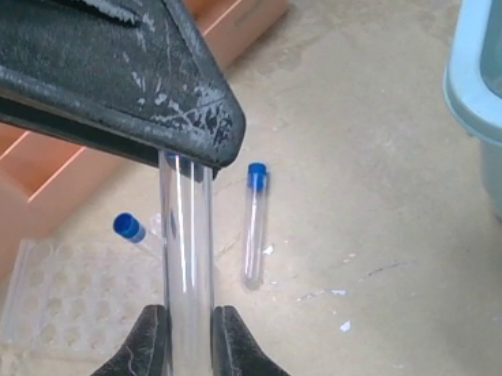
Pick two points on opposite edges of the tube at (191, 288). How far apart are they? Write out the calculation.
Actual size ≈ 1.2 cm
Edge pixels: (165, 288), (211, 288)
Apparent size = 211 - 165 = 46 px
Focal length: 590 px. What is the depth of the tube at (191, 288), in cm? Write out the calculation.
Depth = focal length · actual size / apparent size = 590 · 1.2 / 46 = 15.4 cm
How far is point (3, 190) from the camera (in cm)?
40.2
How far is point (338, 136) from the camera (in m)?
0.399
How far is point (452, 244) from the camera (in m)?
0.349
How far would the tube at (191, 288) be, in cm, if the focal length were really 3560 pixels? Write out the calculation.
Depth = focal length · actual size / apparent size = 3560 · 1.2 / 46 = 92.9 cm
